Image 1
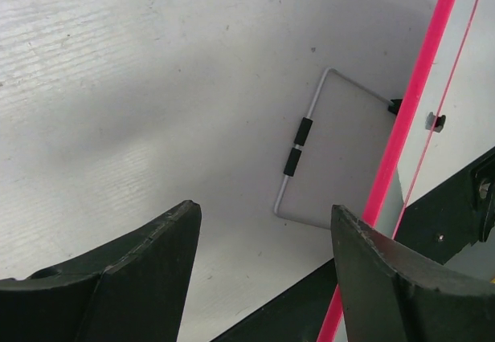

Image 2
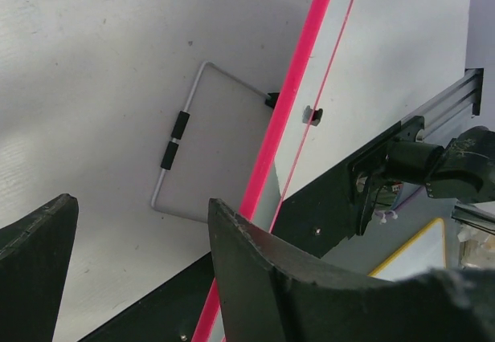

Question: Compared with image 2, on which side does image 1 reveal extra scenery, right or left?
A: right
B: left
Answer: B: left

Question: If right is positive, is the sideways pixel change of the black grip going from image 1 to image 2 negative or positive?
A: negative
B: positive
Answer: A: negative

